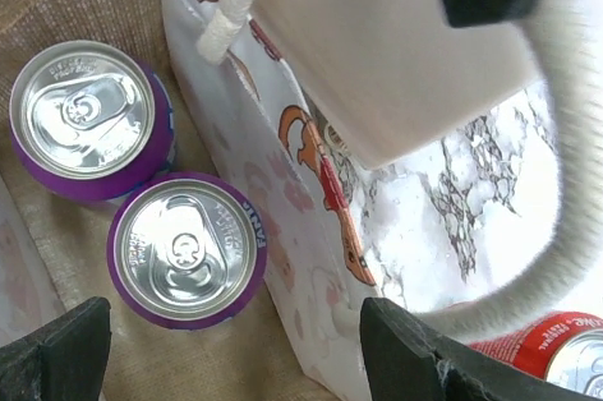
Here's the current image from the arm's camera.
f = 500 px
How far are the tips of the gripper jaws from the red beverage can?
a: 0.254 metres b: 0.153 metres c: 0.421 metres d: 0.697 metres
b

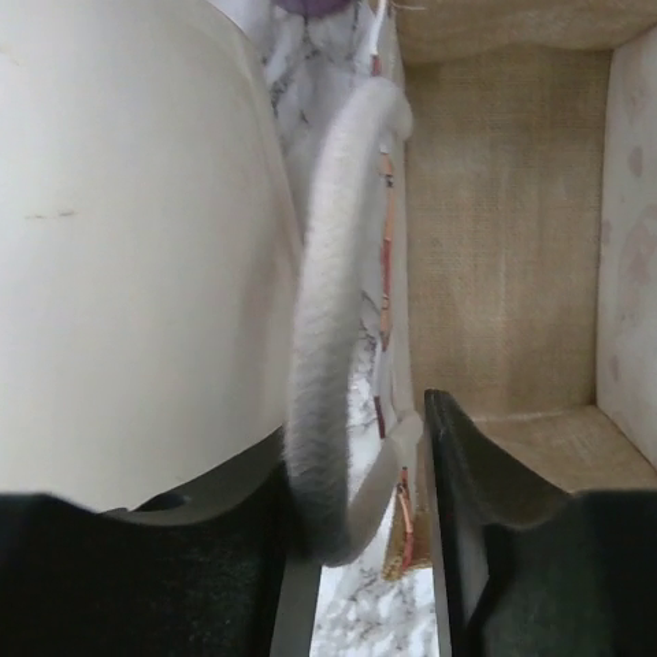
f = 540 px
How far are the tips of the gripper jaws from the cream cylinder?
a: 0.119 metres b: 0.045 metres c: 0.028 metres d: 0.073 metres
d

